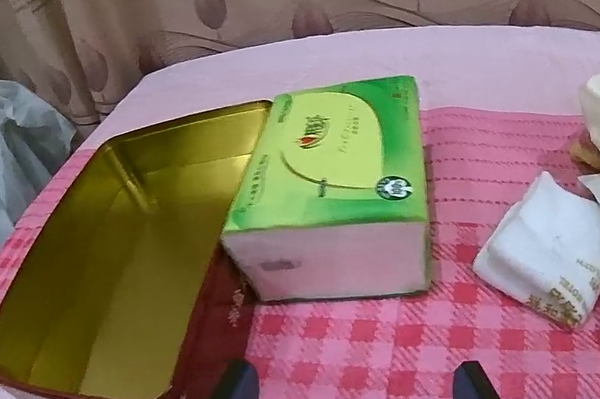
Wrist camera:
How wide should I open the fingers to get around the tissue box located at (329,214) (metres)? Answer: Approx. 0.101 metres
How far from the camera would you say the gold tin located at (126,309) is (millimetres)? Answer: Approx. 265 millimetres
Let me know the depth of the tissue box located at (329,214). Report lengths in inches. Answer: Approx. 7.8 inches
